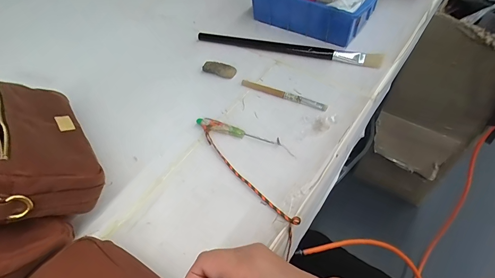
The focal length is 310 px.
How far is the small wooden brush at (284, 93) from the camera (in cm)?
44.4
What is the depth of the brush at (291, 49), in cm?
50.4
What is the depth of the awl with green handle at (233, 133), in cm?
40.5
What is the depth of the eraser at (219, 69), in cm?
48.7
